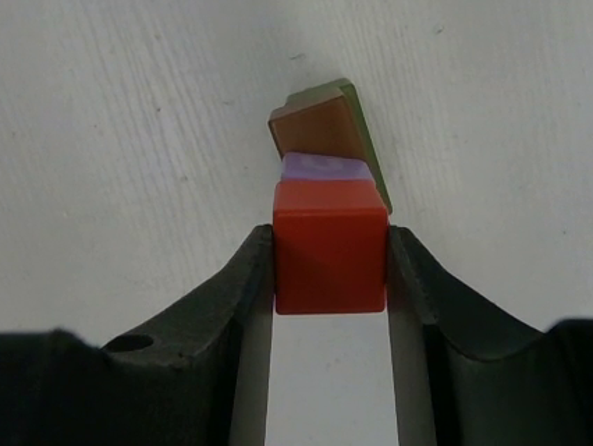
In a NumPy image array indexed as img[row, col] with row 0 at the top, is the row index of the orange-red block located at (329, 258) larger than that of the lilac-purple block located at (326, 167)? yes
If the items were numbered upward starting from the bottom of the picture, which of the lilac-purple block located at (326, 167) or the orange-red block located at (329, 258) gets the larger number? the lilac-purple block
